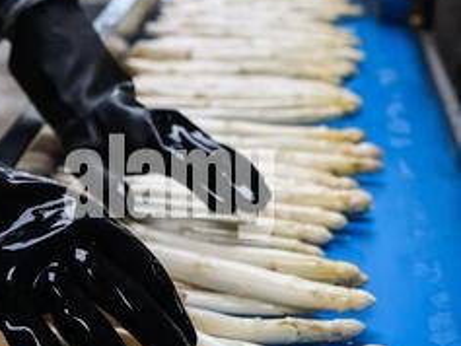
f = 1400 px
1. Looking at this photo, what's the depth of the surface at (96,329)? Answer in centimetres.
76.9 cm
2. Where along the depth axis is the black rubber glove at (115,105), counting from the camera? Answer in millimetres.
1017 mm
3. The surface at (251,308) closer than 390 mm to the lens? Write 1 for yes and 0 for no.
0
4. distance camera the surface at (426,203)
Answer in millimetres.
1030 mm
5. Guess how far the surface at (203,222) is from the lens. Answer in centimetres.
97.1 cm
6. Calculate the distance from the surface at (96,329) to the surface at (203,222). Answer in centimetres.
21.9 cm
